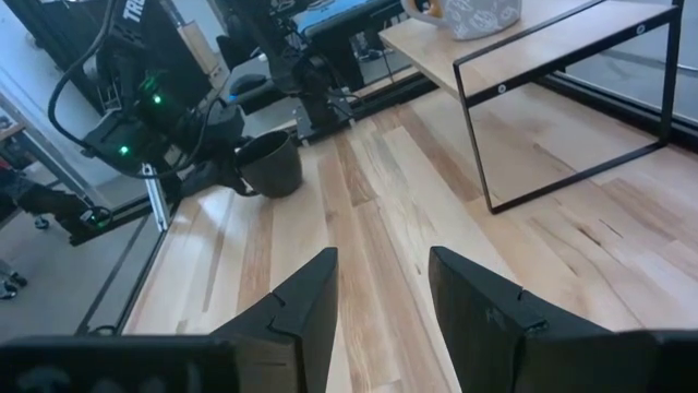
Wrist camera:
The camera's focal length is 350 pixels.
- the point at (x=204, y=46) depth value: 417.8cm
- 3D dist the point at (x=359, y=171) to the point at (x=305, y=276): 50.8cm
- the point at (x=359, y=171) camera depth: 58.7cm
